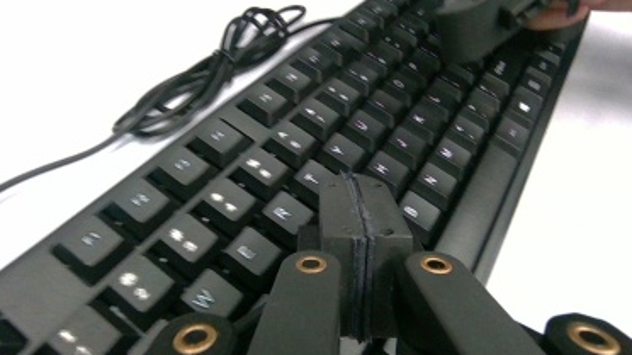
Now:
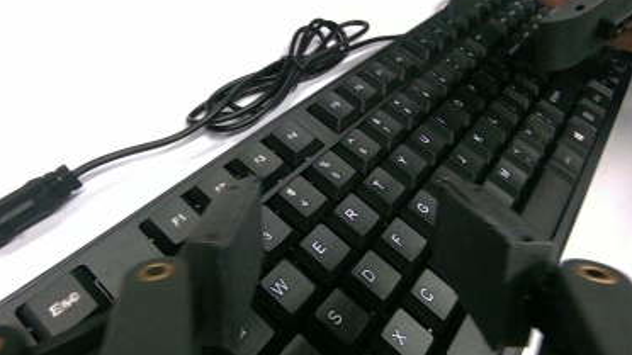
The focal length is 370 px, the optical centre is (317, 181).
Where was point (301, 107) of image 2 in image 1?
[230, 105]
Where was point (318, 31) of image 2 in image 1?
[253, 19]
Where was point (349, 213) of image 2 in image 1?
[279, 212]
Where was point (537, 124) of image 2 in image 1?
[481, 99]
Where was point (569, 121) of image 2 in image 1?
[515, 92]
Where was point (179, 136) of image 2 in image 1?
[101, 147]
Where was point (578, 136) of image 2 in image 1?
[524, 107]
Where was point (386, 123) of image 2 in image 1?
[320, 112]
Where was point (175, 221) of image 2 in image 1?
[89, 241]
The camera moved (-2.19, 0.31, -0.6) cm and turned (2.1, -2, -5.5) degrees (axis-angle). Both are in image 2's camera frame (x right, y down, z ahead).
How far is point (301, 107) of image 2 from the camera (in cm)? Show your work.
Same point in image 1: (230, 105)
Lens distortion: small
With the camera's turn undone = (230, 105) rotated by (-2.1, 2, 5.5) degrees = (251, 112)
Parallax in x = 251 - 301 = -50 px
Pixels from centre = 251 - 317 = -66 px
Depth = (focal length * move right - pixels from centre * move ahead) / parallax = (370 * (-2.19) - (-66) * (-0.6)) / (-50) = (-810.3 - 39.6) / (-50) = -849.9 / (-50) = 17.0 cm
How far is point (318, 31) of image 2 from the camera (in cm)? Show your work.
Same point in image 1: (253, 19)
Lens distortion: small
With the camera's turn undone = (253, 19) rotated by (-2.1, 2, 5.5) degrees = (282, 31)
Parallax in x = 282 - 318 = -36 px
Pixels from centre = 282 - 317 = -35 px
Depth = (focal length * move right - pixels from centre * move ahead) / parallax = (370 * (-2.19) - (-35) * (-0.6)) / (-36) = (-810.3 - 21) / (-36) = -831.3 / (-36) = 23.1 cm
